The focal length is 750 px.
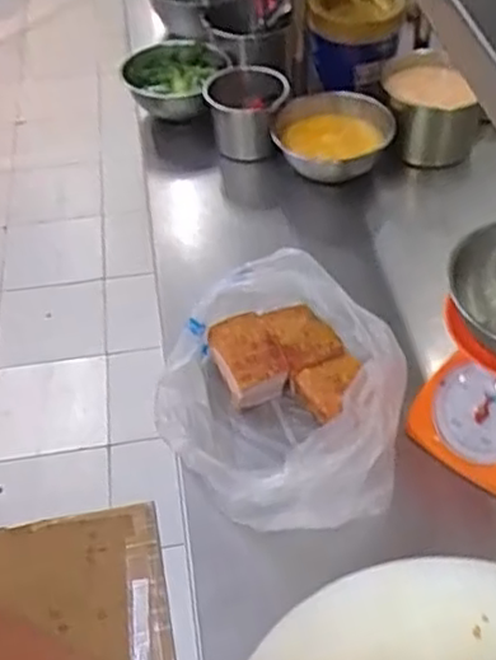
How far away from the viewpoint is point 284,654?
54.8cm

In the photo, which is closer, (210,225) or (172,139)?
(210,225)

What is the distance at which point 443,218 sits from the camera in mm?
1070

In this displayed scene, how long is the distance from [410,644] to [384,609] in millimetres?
31

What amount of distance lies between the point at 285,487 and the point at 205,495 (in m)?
0.13

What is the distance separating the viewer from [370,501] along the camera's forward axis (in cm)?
73.1

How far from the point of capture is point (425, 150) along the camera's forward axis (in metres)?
1.12

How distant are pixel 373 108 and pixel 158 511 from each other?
1.07 metres

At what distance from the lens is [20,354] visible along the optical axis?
219.0 centimetres

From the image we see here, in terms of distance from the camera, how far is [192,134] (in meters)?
1.28

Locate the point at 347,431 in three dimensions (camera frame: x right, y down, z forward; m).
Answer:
(0.092, 0.095, 0.681)

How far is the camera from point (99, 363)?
7.013 ft

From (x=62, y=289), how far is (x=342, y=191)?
1447 mm

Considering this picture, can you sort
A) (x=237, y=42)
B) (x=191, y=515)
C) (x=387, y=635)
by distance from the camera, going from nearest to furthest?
(x=387, y=635) < (x=191, y=515) < (x=237, y=42)

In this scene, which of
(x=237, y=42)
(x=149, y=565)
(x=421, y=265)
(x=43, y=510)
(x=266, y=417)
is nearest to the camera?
(x=266, y=417)

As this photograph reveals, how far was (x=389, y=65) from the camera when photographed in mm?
1152

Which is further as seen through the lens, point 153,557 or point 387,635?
point 153,557

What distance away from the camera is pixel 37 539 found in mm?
1718

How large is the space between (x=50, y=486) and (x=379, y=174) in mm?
1165

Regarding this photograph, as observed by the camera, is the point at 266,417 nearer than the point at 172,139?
Yes

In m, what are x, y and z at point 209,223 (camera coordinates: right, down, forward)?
(-0.057, -0.157, 1.151)

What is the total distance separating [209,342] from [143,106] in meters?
0.53

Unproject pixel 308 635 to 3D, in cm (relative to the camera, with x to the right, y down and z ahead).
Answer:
(4.6, 23.5, 55.6)
